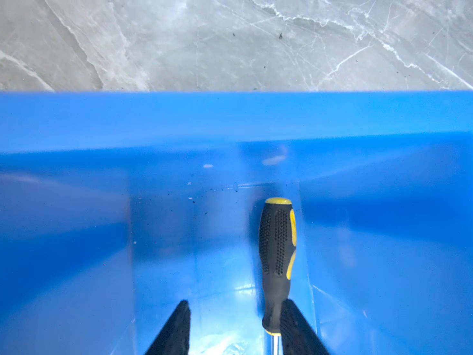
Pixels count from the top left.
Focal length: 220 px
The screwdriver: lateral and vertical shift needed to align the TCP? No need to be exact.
Right by 3 cm, up by 0 cm.
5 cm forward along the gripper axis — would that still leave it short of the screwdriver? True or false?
True.
